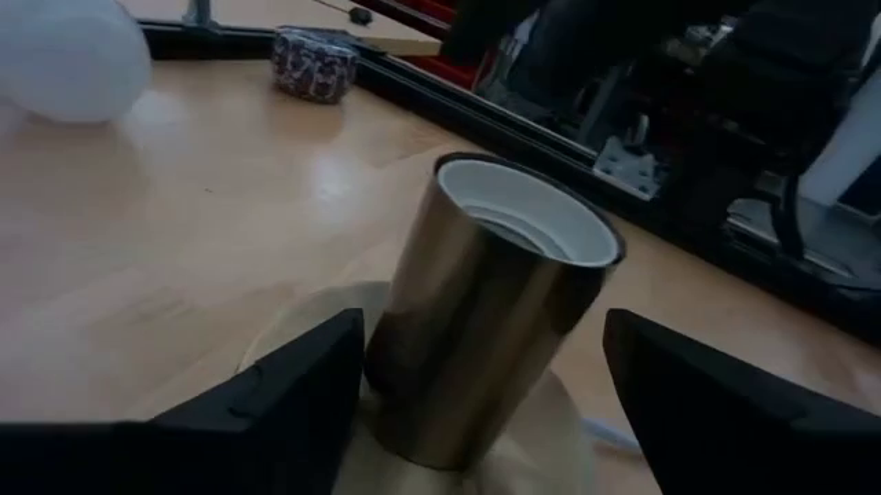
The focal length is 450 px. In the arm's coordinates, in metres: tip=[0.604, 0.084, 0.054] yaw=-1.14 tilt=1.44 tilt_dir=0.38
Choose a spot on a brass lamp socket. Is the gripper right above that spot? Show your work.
Brass lamp socket: pixel (481, 330)
Going straight down, the gripper lands at: (423, 441)
Gap right in the picture ≈ -0.006 m (measured in the arm's xy plane; from this camera angle, the point appears right of the landing spot)
Gap up in the picture ≈ -0.014 m (measured in the arm's xy plane; from this camera angle, the point appears above the landing spot)
Picture right, in the arm's axes = (cos(yaw), sin(yaw)) = (cos(-1.14), sin(-1.14)) = (0.418, -0.909)
Picture up, in the arm's axes = (-sin(yaw), cos(yaw)) = (0.909, 0.418)
Move = gap right · picture right + gap up · picture up = -0.006 · (0.418, -0.909) + (-0.014) · (0.909, 0.418) = (-0.015, 0.000) m
Target = tip + move = (0.604, 0.084) + (-0.015, 0.000) = (0.589, 0.084) m
Length of the move = √((-0.015)² + 0.000²) = 0.015 m
Lined up (within 0.02 m)? 0.015 < 0.02, so yes
